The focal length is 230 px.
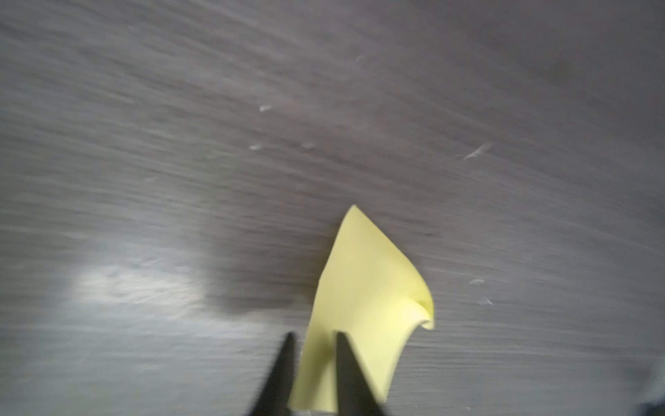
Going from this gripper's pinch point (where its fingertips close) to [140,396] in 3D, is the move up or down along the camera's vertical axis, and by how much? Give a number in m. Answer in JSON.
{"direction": "down", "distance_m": 0.027}

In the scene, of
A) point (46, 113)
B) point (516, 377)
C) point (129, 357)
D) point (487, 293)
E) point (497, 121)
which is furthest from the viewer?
point (516, 377)

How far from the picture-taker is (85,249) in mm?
86

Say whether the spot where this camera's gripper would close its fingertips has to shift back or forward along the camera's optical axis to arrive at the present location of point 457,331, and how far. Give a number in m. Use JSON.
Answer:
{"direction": "forward", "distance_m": 0.051}

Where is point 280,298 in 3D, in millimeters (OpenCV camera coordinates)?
(-19, 39, 111)

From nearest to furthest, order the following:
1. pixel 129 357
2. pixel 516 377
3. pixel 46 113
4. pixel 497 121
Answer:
pixel 46 113
pixel 129 357
pixel 497 121
pixel 516 377

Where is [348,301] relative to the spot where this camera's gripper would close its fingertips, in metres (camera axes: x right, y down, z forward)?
(0.013, -0.011, 0.014)

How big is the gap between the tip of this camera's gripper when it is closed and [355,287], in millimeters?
27

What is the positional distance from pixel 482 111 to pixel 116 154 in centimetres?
15.9

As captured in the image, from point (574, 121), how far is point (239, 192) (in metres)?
0.19

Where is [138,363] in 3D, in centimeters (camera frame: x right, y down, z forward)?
(-7.9, 6.2, 10.0)

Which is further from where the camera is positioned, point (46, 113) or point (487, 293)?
point (487, 293)

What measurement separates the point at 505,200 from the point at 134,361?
0.20m

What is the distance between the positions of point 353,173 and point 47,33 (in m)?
0.11

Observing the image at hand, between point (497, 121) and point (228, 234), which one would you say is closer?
point (228, 234)

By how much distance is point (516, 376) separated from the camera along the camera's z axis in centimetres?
17.3

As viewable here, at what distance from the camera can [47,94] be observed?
0.243 ft

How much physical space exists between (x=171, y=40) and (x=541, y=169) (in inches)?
7.44

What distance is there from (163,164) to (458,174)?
134mm

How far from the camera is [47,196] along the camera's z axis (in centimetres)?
8.0

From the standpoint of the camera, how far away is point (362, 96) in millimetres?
99

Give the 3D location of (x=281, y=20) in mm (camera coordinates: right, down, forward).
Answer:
(-14, -65, 86)

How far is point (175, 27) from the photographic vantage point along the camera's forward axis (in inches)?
3.09

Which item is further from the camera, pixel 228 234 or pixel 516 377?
pixel 516 377

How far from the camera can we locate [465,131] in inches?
4.57

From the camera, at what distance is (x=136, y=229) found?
8.9 centimetres

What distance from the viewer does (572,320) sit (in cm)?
17.5
